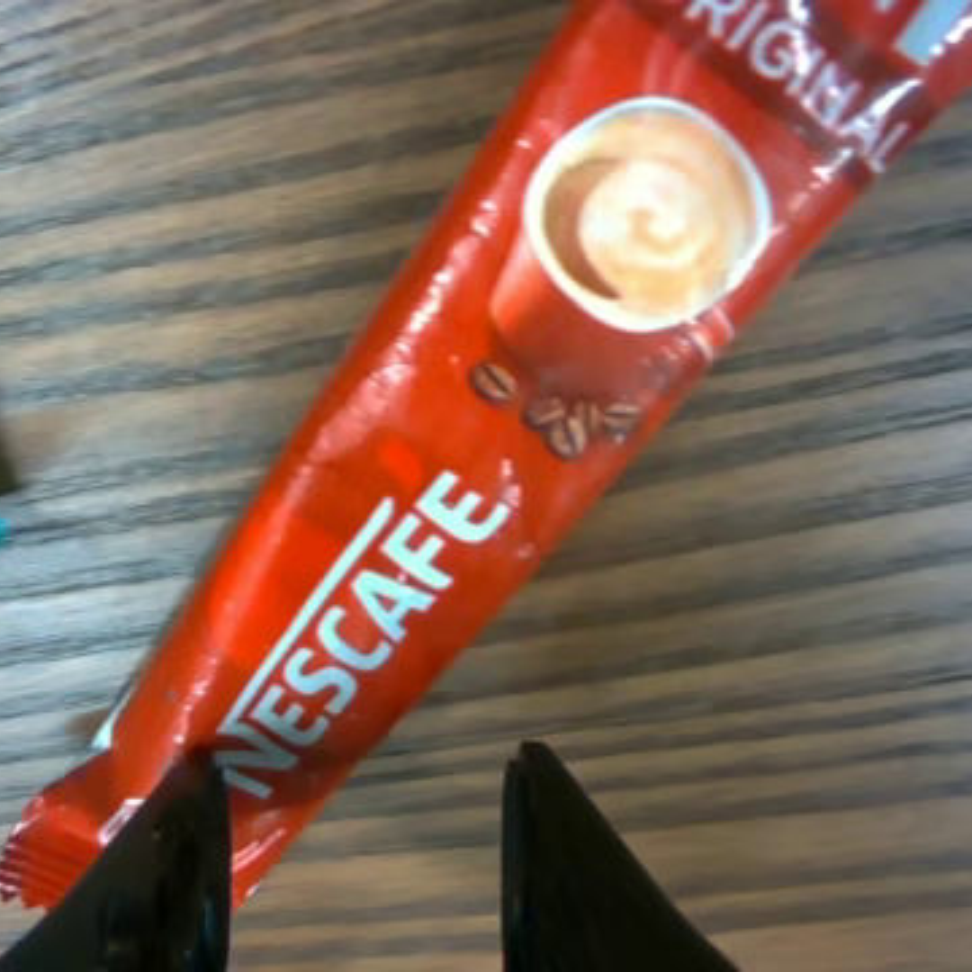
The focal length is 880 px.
Q: lateral offset of the orange-red plastic snack packet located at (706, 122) from the end effector's fingertips. Measure in m.
=> 0.026 meters right, more or less.
wrist cam: the orange-red plastic snack packet above or below the jaws' center line, how far
Measure in m.
=> Around 0.068 meters up, I think.
